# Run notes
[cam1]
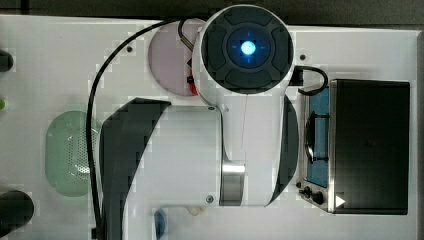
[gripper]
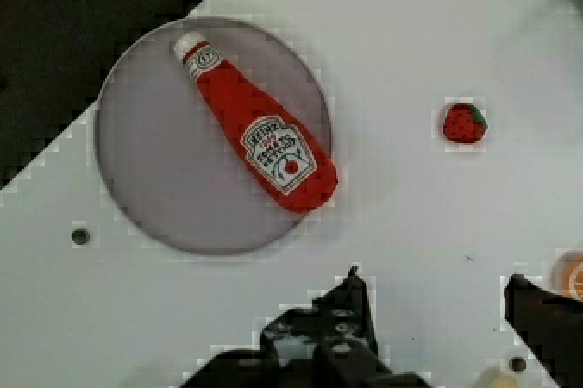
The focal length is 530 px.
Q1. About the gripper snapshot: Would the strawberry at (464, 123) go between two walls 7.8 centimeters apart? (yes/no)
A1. yes

